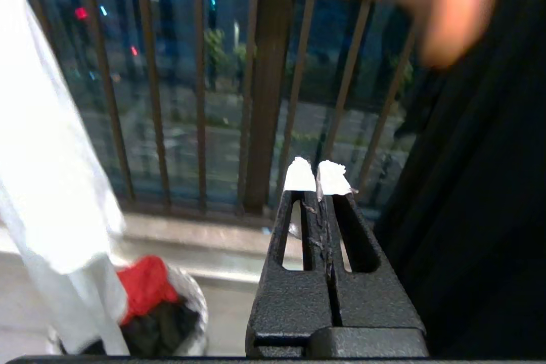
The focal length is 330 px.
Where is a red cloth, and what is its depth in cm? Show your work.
Pixel: (144, 276)
Edges: (130, 266), (150, 310)
Size in the image = √((150 - 130)² + (310 - 266)²) = 48 px
True size ≈ 13.1 cm
Distance from the camera = focal length · true size / size in the image = 330 · 13.1 / 48 = 90.1 cm
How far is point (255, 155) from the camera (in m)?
0.992
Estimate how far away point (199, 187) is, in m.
1.114
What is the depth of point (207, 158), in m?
1.040
